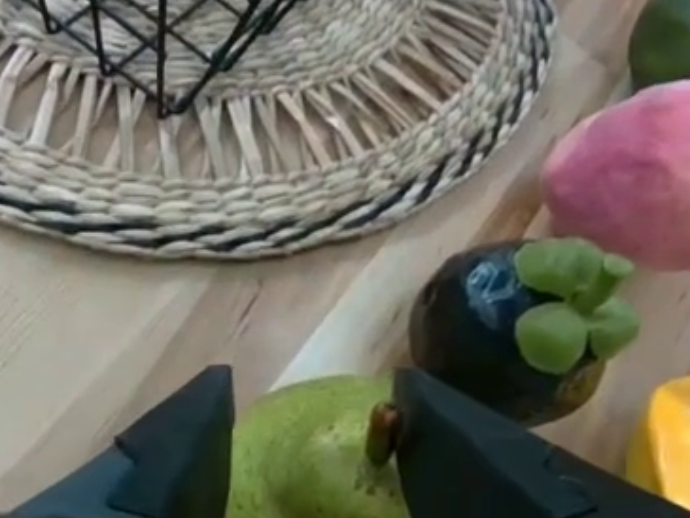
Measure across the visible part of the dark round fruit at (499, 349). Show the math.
Actual size ≈ 5.8 cm
Edges: (446, 263), (544, 422)
Apparent size = √((544 - 446)² + (422 - 263)²) = 187 px
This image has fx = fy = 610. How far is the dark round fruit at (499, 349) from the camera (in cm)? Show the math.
Depth = focal length × actual size / apparent size = 610 × 5.8 / 187 = 18.9 cm
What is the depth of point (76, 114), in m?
0.223
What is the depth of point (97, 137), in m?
0.222
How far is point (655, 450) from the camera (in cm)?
20.5
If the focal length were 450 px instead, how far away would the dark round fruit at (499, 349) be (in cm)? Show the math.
Depth = focal length × actual size / apparent size = 450 × 5.8 / 187 = 14.0 cm
